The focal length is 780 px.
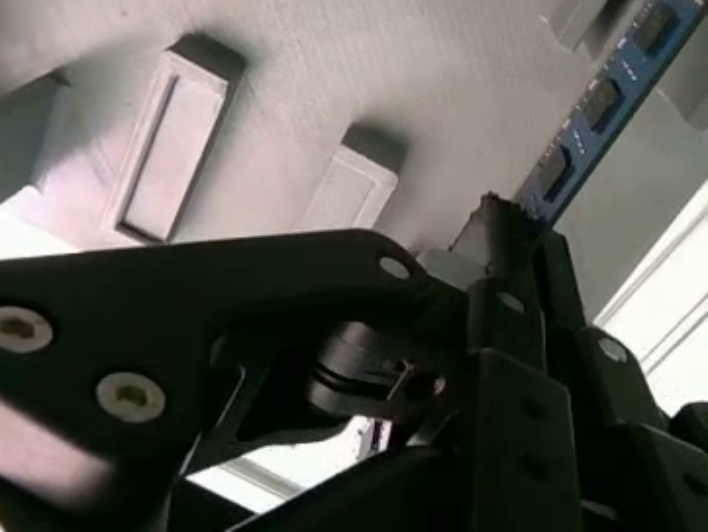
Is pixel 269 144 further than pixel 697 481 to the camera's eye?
Yes

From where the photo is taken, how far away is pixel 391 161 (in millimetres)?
205

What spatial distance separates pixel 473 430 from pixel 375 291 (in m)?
0.031

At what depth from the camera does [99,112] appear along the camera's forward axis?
21.9cm

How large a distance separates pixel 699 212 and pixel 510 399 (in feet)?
0.473

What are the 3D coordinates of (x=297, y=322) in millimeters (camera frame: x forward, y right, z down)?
(104, -7, 8)

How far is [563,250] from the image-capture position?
5.97 inches

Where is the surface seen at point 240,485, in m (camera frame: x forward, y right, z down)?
(0.286, -0.041, 0.080)

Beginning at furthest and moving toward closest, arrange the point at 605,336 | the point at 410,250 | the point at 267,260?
the point at 410,250, the point at 605,336, the point at 267,260

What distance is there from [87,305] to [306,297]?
28 mm

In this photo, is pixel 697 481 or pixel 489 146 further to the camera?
pixel 489 146

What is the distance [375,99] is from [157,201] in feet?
0.214

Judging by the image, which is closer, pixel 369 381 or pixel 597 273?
pixel 369 381

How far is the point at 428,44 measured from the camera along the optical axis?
0.642ft

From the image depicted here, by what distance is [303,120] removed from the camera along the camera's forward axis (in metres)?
0.210

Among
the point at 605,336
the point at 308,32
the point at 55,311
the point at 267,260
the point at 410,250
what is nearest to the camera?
the point at 55,311

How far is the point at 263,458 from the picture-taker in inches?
11.00

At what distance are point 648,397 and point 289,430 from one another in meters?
0.056

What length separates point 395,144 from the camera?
0.686 feet

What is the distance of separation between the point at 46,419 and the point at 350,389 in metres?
0.049

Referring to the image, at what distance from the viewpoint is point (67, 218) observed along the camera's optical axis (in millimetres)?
236

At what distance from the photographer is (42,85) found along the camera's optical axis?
212 millimetres

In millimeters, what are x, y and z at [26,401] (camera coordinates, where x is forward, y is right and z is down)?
(73, -29, 12)
